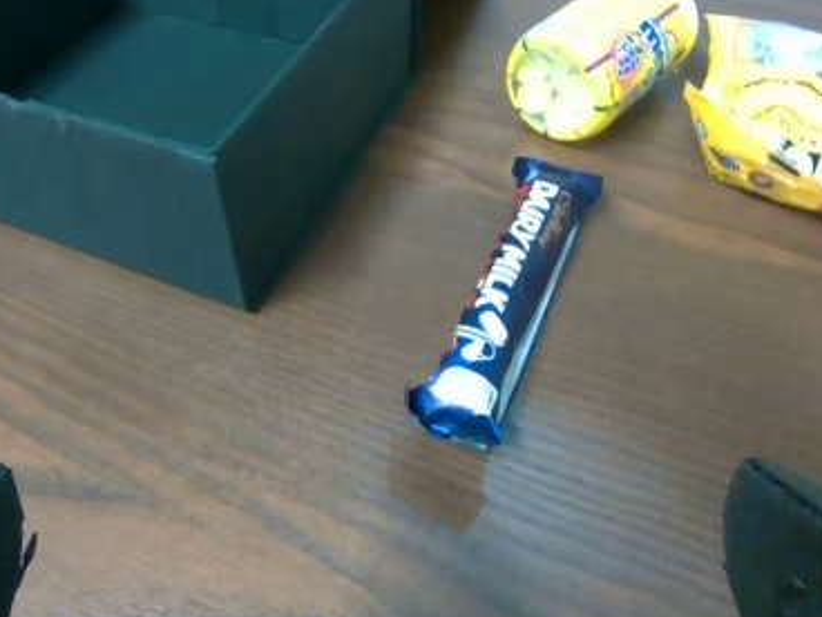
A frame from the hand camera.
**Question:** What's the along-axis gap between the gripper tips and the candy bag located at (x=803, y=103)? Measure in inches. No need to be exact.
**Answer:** 9

